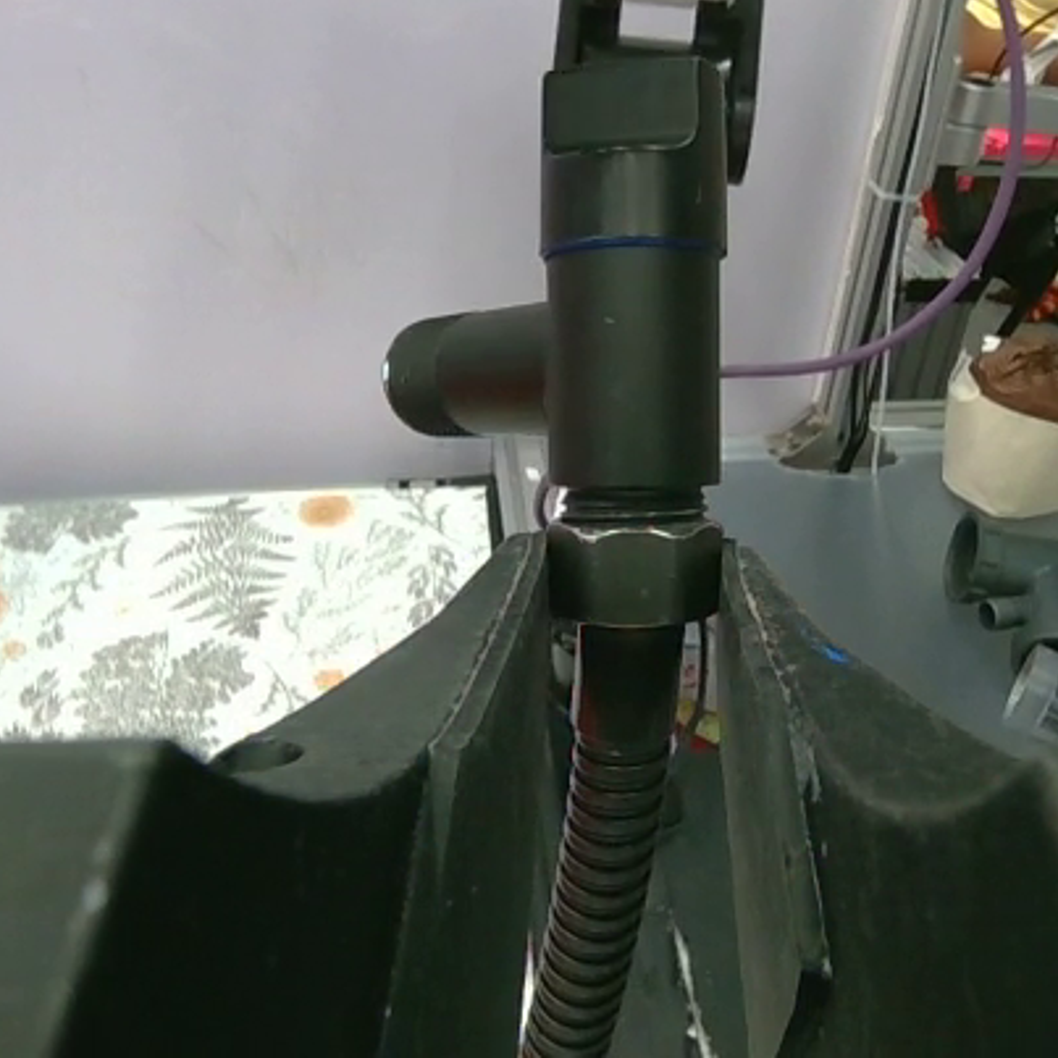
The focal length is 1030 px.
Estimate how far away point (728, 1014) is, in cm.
50.0
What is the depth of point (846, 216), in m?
0.82
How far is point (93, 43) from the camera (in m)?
0.64
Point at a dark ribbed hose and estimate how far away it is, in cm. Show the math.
Position in the image: (626, 665)
Endpoints: (565, 837), (651, 849)
Apparent size = √((651 − 565)² + (849 − 837)²) = 87 px
Actual size ≈ 1.2 cm
Distance from the camera = focal length × actual size / apparent size = 1030 × 1.2 / 87 = 14.2 cm
